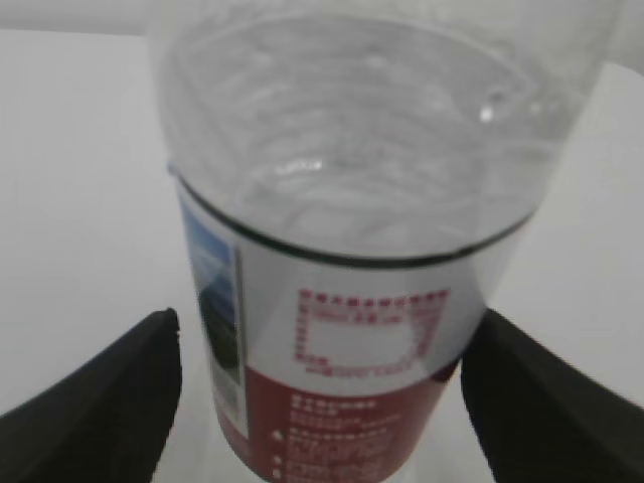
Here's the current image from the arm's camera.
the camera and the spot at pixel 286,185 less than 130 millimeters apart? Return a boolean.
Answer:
false
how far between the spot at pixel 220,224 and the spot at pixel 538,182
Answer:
250 millimeters
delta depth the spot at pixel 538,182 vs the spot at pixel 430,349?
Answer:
195 millimeters
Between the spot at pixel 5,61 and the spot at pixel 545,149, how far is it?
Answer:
352 millimeters
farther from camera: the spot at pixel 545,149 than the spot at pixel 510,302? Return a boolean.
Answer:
true
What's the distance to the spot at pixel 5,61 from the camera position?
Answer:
328 millimeters
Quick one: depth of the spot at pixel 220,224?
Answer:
68 millimeters
